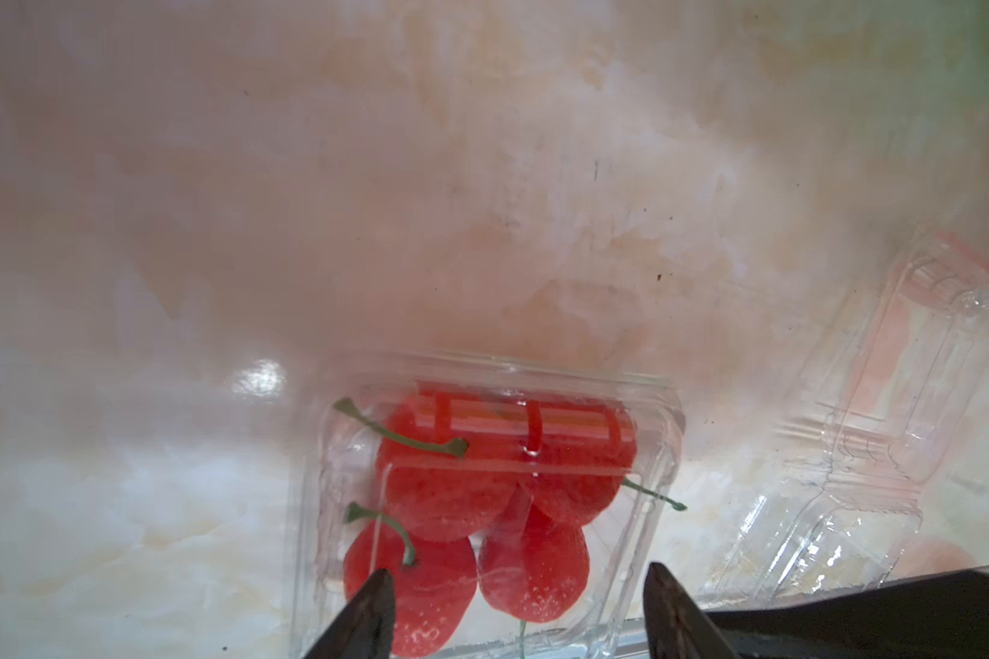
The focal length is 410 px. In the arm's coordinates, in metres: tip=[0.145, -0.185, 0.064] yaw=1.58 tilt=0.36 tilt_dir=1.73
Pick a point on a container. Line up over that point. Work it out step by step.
Container: pixel (860, 441)
Spot straight below the gripper: (461, 450)
Error right in the picture ≈ 0.224 m
Error up in the picture ≈ -0.048 m, after correcting for the viewing angle (in raw pixels, the point is above the landing spot)
Picture right, in the arm's axes = (cos(yaw), sin(yaw)) = (cos(1.58), sin(1.58)) = (-0.009, 1.000)
Picture up, in the arm's axes = (-sin(yaw), cos(yaw)) = (-1.000, -0.009)
Move = error right · picture right + error up · picture up = 0.224 · (-0.009, 1.000) + (-0.048) · (-1.000, -0.009) = (0.046, 0.224) m
Goal = tip + move = (0.145, -0.185) + (0.046, 0.224) = (0.191, 0.039) m
Length of the move = √(0.046² + 0.224²) = 0.229 m
Lined up to begin with (within 0.02 m)? 0.229 ≥ 0.02, so no
